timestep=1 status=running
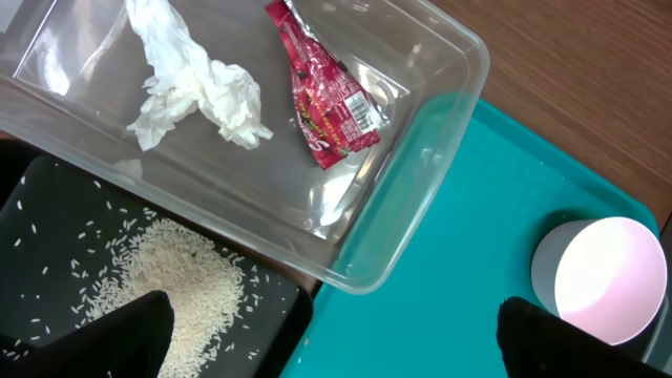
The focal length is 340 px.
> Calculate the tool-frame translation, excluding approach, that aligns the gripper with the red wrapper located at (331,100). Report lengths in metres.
left by 0.004, up by 0.015
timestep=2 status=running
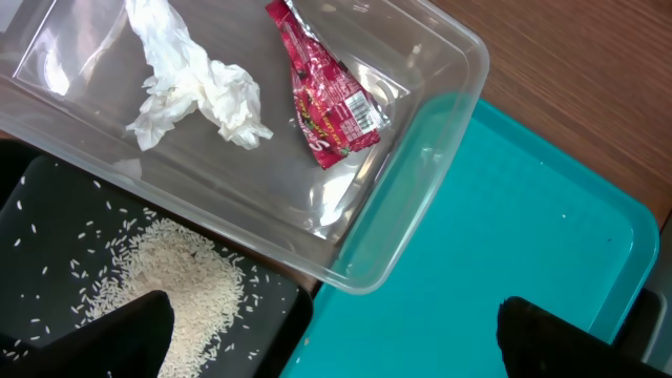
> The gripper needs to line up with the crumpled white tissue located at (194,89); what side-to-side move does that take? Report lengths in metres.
left by 0.102
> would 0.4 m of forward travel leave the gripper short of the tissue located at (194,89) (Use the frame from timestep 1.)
No.
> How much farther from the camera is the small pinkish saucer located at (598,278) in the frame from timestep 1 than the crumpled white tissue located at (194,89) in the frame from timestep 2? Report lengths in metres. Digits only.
0.106
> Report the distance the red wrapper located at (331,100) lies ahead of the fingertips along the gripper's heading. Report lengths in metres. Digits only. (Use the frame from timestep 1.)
0.214
